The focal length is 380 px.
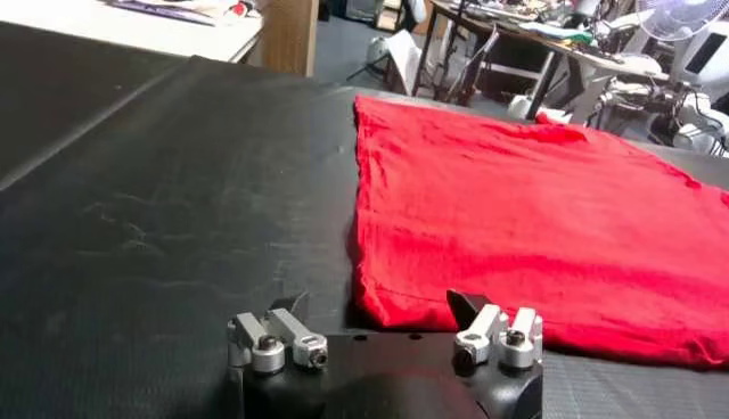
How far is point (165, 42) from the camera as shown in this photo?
0.613 meters

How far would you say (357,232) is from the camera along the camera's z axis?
0.974 ft

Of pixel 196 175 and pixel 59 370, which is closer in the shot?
pixel 59 370

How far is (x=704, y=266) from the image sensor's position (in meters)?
0.359

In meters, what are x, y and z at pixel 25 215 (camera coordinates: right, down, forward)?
(-0.222, 0.003, 0.243)

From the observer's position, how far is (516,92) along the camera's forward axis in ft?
12.670

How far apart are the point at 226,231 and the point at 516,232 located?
0.250m

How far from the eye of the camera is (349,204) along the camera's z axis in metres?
0.330

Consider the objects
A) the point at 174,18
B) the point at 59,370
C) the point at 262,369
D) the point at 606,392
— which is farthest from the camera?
the point at 174,18

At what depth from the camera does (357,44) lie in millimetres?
4548

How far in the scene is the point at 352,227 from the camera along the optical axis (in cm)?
30.4

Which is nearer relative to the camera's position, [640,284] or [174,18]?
[640,284]

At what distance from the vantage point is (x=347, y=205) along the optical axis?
32.8cm

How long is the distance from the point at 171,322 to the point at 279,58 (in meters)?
1.047

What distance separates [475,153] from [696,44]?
1935 mm

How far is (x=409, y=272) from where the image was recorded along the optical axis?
10.66 inches

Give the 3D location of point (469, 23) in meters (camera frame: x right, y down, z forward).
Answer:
(0.596, -1.071, 2.123)

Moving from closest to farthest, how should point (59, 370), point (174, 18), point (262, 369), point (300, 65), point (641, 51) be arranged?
point (262, 369) < point (59, 370) < point (174, 18) < point (300, 65) < point (641, 51)

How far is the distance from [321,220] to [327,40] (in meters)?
4.656

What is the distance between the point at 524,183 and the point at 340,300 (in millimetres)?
287

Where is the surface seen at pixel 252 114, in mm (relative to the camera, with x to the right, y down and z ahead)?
(-133, -114, 441)

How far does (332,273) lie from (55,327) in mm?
151

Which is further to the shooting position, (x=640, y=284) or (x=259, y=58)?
(x=259, y=58)
